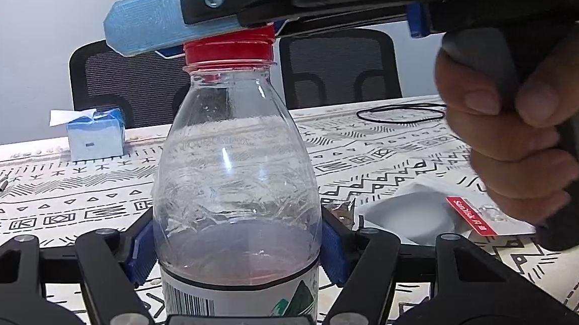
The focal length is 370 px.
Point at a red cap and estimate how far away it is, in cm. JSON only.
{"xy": [252, 44], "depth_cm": 10.4}
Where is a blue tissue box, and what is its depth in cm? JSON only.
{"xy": [99, 135], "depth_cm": 60.4}
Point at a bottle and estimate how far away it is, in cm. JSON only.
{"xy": [236, 189], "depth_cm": 10.4}
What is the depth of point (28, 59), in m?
1.418
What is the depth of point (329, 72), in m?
1.225
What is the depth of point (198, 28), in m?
0.101
